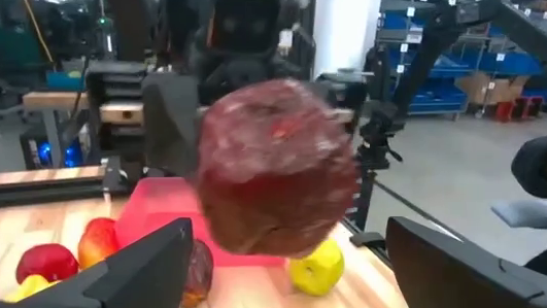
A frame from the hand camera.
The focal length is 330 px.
the red fruit at column 48, row 260 lateral side relative to the gripper	left
end effector approach offset of the red fruit at column 48, row 260	243 mm
